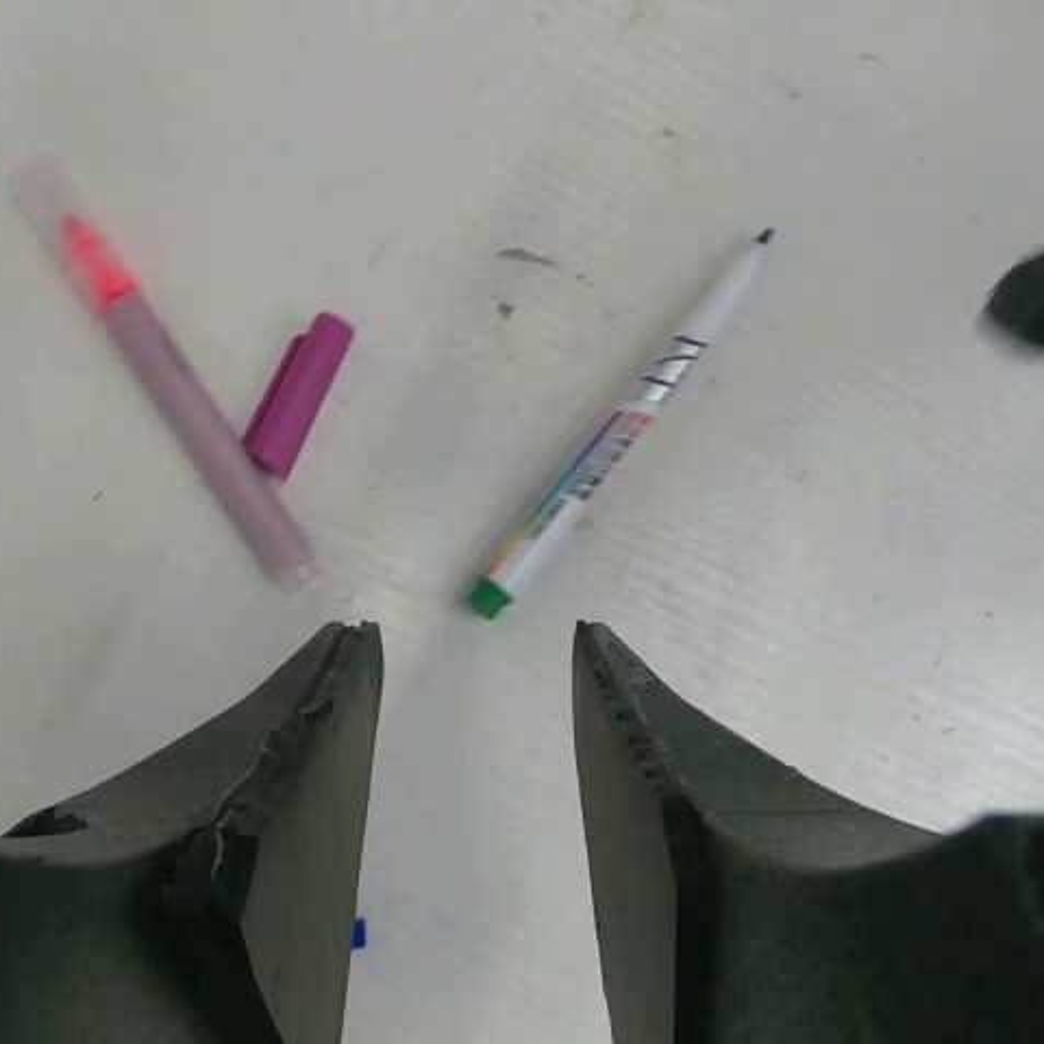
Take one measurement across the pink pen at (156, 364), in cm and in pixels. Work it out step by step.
Real size ≈ 12.5 cm
Endpoints: (23, 163), (302, 584)
Apparent size = sqrt((302 - 23)^2 + (584 - 163)^2) = 505 px
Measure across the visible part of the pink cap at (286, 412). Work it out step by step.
Real size ≈ 4.2 cm
Endpoints: (261, 466), (332, 314)
Apparent size = sqrt((332 - 261)^2 + (466 - 314)^2) = 168 px
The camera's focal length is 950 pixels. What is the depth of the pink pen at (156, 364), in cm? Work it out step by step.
Distance from the camera = focal length * real size / apparent size = 950 * 12.5 / 505 = 23.5 cm
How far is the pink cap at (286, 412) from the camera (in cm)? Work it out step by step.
Distance from the camera = focal length * real size / apparent size = 950 * 4.2 / 168 = 23.8 cm
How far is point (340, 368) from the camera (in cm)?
24.1
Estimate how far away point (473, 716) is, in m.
0.237
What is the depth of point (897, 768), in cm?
25.7
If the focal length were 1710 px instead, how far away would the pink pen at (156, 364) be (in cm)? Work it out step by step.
Distance from the camera = focal length * real size / apparent size = 1710 * 12.5 / 505 = 42.3 cm
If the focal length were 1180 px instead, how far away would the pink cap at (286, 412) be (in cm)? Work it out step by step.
Distance from the camera = focal length * real size / apparent size = 1180 * 4.2 / 168 = 29.5 cm
